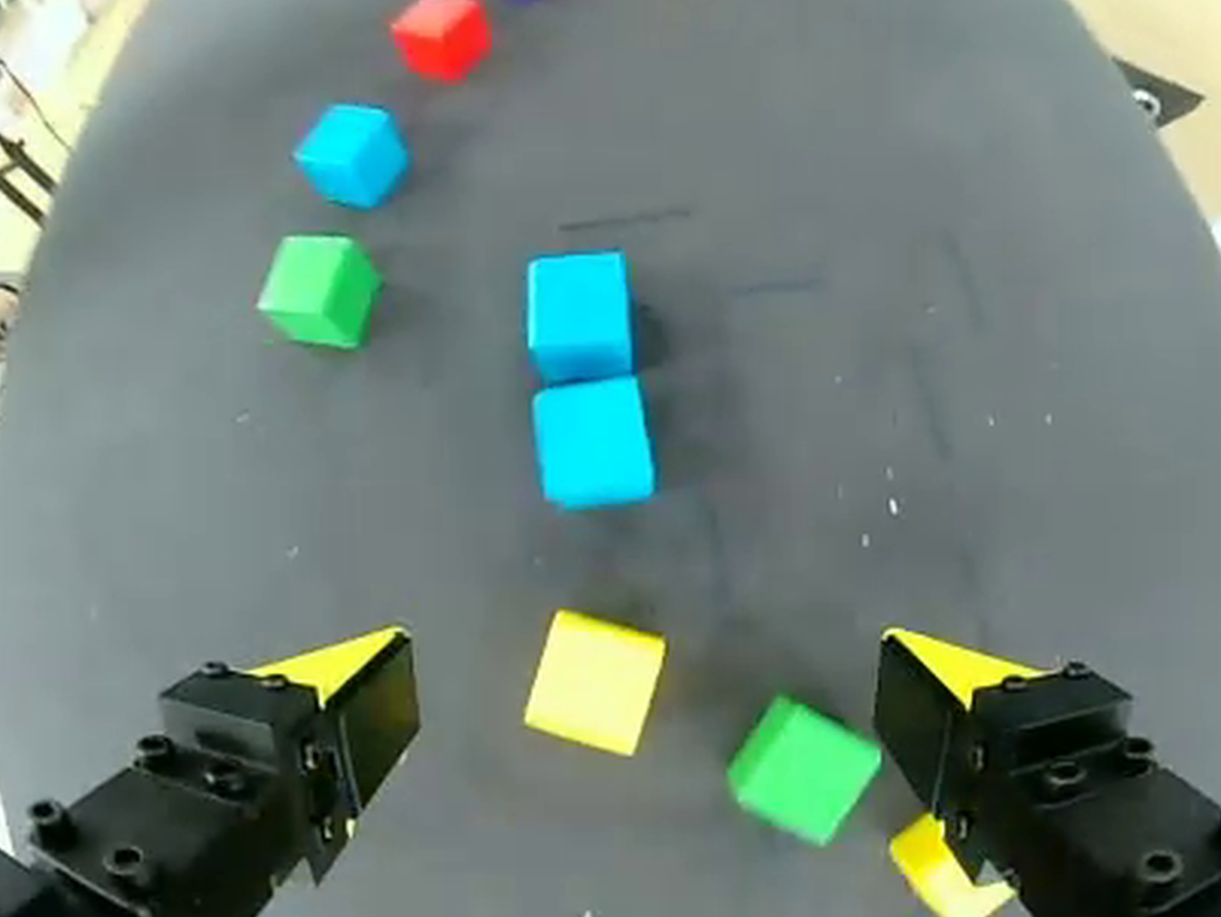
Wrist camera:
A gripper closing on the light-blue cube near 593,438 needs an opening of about 30 mm.
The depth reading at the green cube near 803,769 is 148 mm.
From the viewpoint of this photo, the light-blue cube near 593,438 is 176 mm away.
